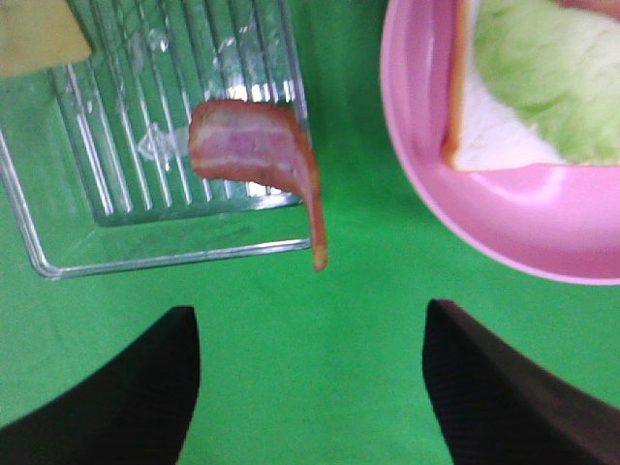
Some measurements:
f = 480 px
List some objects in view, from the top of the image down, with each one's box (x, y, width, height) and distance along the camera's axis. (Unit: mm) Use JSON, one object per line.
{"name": "pink plate", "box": [381, 0, 239, 285], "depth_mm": 245}
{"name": "yellow cheese slice", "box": [0, 0, 91, 78], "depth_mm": 209}
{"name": "clear plastic tray", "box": [0, 0, 310, 278], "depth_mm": 256}
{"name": "white bread slice", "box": [442, 0, 178, 170], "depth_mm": 212}
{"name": "green lettuce leaf", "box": [475, 0, 145, 165], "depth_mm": 208}
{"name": "bacon slice", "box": [189, 100, 139, 171], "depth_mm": 236}

